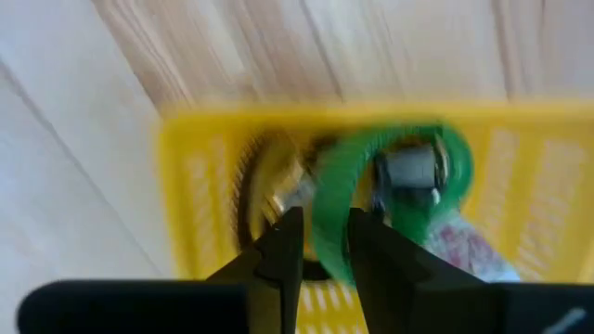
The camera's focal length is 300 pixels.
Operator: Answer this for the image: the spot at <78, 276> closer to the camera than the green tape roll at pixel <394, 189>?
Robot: No.
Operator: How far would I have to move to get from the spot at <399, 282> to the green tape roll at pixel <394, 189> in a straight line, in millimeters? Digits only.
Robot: 65
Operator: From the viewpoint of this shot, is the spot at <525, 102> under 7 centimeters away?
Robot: No.
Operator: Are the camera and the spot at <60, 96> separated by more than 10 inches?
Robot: No.
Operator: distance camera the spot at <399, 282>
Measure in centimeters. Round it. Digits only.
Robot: 6
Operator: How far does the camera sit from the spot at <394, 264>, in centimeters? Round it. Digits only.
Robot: 7
